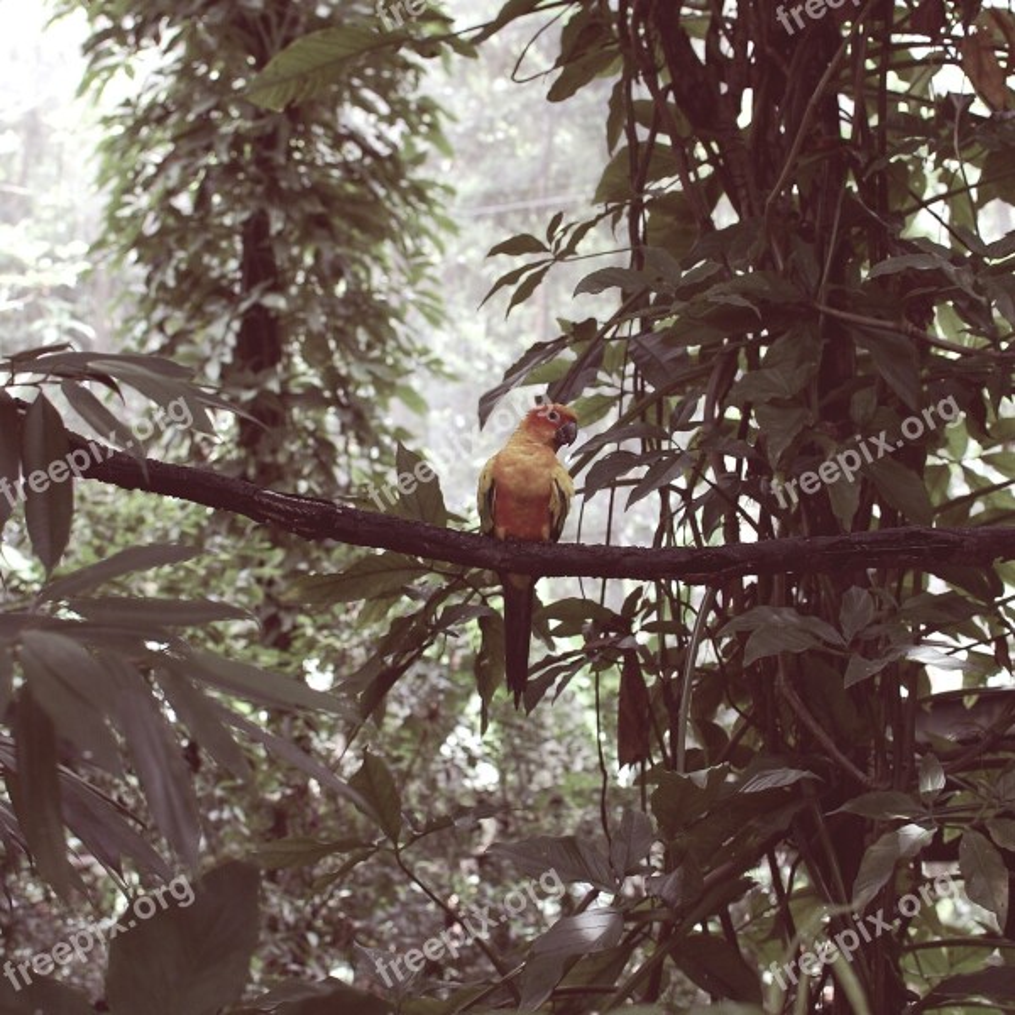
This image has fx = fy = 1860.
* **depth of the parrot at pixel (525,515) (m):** 1.977
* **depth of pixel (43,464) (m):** 1.319
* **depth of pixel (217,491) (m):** 1.418
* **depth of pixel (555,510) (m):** 1.971
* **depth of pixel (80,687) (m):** 1.060
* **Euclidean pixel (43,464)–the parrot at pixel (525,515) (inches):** 29.3
